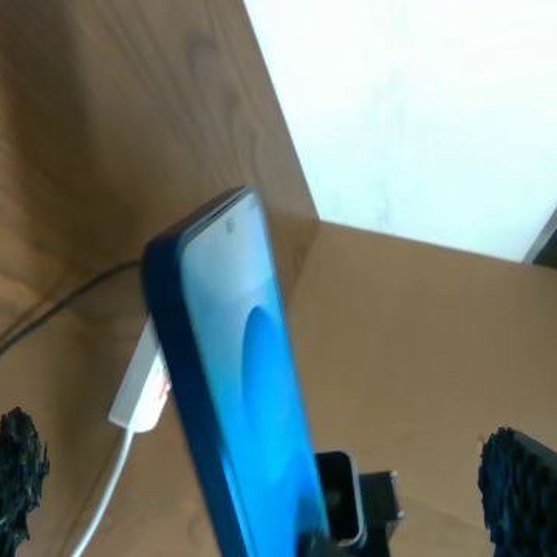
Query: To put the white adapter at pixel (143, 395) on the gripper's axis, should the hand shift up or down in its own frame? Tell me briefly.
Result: You'd move down.
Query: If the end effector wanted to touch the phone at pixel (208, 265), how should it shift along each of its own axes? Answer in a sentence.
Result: It's 1.1 cm to the left, 2.9 cm up and 2.3 cm forward in the gripper's frame.
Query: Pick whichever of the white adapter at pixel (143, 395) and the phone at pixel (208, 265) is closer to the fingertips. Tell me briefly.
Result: Nearer: the phone
